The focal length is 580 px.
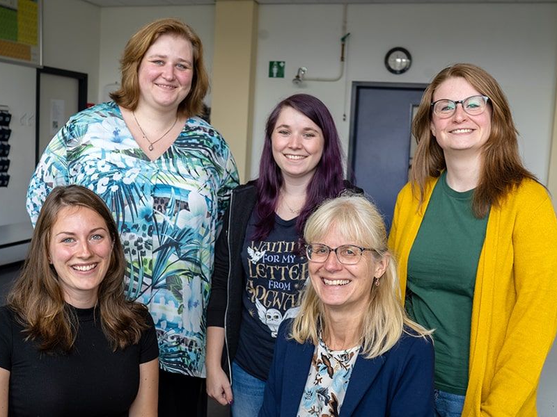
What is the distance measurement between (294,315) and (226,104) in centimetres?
501

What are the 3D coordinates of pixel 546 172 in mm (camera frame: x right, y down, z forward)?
(2719, -371, 5974)

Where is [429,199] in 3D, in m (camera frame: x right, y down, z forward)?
(0.40, -0.02, 1.58)

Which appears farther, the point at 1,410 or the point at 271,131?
the point at 271,131

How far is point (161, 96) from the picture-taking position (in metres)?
1.81

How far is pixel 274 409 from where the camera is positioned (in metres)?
1.55

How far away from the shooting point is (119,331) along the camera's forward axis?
156 centimetres

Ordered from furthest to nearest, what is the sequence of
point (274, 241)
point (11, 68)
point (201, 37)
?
point (201, 37) > point (11, 68) > point (274, 241)

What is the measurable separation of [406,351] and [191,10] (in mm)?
6046

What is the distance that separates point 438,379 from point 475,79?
2.50 feet

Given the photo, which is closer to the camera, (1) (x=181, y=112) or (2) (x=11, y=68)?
(1) (x=181, y=112)

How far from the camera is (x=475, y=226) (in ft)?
4.76

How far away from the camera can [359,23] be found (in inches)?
244

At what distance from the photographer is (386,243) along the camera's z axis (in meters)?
1.52

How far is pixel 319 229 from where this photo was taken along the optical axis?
1484mm

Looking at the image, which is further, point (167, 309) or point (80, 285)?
point (167, 309)

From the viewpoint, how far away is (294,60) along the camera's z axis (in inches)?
252

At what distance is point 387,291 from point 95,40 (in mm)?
6490

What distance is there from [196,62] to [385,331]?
1073 mm

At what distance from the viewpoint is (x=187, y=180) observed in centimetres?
180

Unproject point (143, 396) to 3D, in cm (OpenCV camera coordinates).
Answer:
(-38, 53, 164)

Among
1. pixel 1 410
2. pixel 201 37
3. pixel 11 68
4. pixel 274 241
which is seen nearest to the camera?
pixel 1 410

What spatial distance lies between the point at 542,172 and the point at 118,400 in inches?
217
